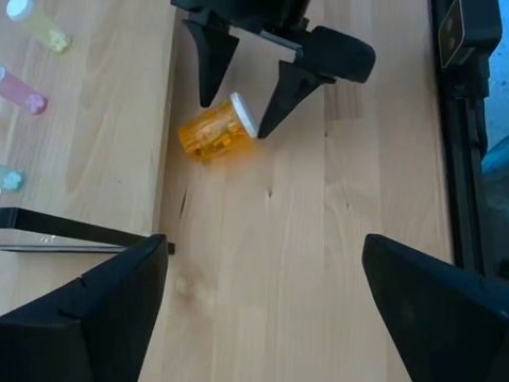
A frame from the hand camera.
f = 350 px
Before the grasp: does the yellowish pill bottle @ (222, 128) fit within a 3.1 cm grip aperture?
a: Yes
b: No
b

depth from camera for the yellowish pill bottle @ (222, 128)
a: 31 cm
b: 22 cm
a

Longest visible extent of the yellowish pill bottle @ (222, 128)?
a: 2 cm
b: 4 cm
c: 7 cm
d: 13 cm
c

